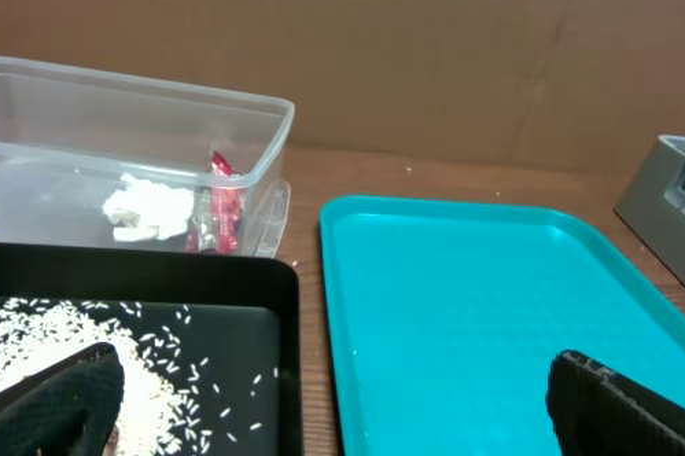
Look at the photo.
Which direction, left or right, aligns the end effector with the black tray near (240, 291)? Left
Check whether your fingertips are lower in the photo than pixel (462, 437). No
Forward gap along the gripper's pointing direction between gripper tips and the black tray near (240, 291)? 7.7 in
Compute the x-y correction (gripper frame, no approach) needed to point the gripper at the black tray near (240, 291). 2.8 in left / 5.0 in down
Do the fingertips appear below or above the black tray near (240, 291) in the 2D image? Below
